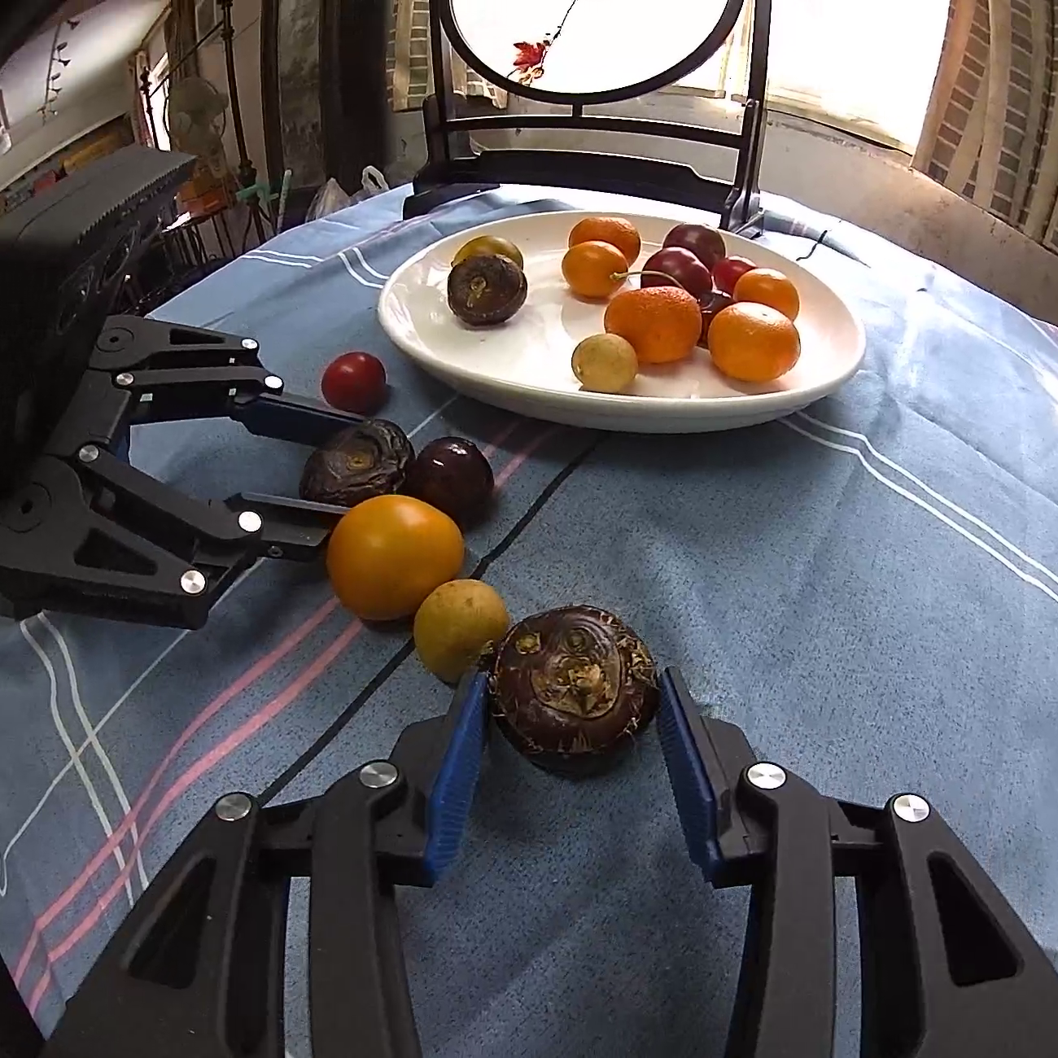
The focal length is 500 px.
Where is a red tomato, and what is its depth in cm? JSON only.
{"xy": [356, 376], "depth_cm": 20.0}
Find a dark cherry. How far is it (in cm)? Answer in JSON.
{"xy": [451, 475], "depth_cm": 15.9}
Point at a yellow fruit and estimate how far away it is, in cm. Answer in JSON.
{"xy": [465, 615], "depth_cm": 13.0}
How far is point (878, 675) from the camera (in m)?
0.135
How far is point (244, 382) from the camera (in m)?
0.153
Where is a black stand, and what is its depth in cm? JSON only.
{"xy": [451, 174], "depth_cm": 44.5}
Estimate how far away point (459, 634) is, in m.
0.129
